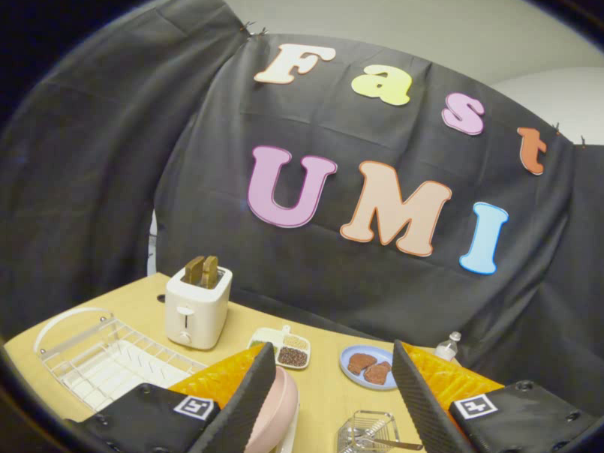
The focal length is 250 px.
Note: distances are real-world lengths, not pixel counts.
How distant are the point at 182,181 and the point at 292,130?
0.480 m

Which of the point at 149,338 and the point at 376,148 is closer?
the point at 149,338

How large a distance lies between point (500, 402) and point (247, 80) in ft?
3.851

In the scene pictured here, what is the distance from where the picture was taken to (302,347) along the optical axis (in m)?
0.572

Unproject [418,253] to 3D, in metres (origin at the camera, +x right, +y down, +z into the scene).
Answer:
(0.405, 0.105, 0.788)

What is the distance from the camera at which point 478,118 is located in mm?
738

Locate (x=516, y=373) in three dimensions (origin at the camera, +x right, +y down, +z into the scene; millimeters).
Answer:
(891, 707, 541)

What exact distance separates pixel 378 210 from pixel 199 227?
2.172ft

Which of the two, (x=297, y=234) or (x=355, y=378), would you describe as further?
(x=297, y=234)

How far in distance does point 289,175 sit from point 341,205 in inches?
8.45

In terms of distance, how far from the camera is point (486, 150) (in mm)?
738

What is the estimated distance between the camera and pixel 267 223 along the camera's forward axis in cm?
85.8

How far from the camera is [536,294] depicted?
2.175 feet

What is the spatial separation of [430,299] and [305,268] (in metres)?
0.482

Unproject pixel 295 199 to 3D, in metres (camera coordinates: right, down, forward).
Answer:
(-0.025, -0.105, 0.845)

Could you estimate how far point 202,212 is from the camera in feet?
2.932

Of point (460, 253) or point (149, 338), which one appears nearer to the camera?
point (149, 338)

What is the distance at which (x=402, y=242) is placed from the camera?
79.6 cm

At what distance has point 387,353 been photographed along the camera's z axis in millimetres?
581

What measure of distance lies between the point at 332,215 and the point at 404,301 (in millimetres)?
438

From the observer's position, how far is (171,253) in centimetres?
92.3
